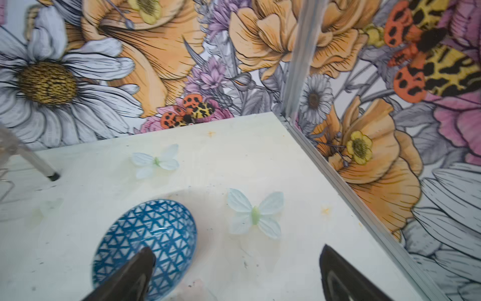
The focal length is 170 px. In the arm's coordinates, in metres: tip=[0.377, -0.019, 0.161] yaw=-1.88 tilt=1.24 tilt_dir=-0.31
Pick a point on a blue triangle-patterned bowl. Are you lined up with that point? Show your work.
Blue triangle-patterned bowl: pixel (151, 229)
Where the gripper would land if it went straight down: (235, 300)
Gap right in the image ≈ -0.126 m
Gap up in the image ≈ 0.079 m
Image right, in the arm's axes = (cos(yaw), sin(yaw)) = (cos(-1.88), sin(-1.88)) = (-0.304, -0.953)
Image up, in the arm's axes = (-sin(yaw), cos(yaw)) = (0.953, -0.304)
Move = gap right × image right + gap up × image up = -0.126 × (-0.304, -0.953) + 0.079 × (0.953, -0.304) = (0.114, 0.096) m
Goal = tip + move = (0.377, -0.019) + (0.114, 0.096) = (0.491, 0.077) m
Distance to move = √(0.114² + 0.096²) = 0.149 m
Lined up (within 0.02 m)? 0.149 ≥ 0.02, so no
